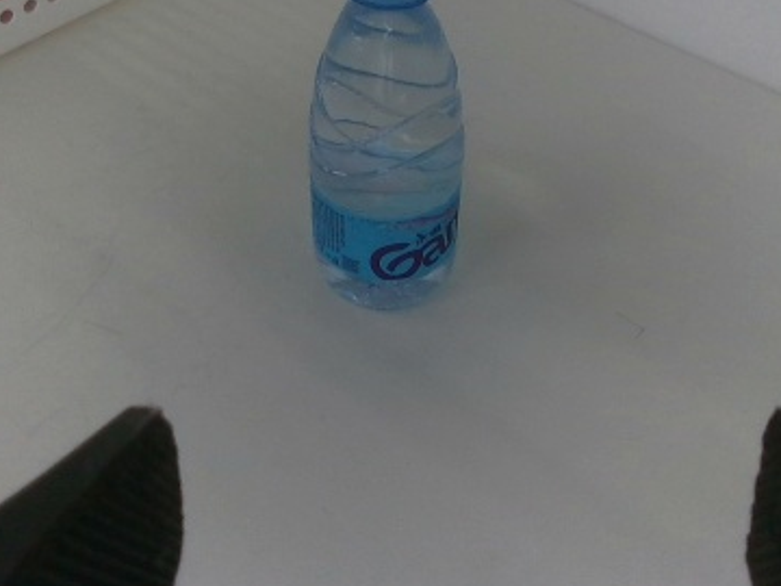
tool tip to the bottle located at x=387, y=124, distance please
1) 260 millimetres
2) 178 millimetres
1
